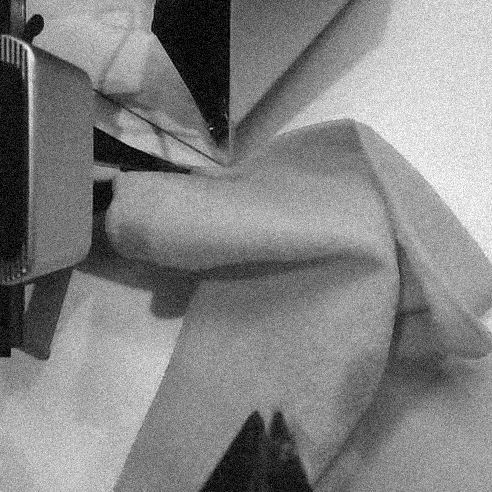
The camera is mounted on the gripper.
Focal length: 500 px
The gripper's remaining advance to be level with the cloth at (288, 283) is twelve centimetres.
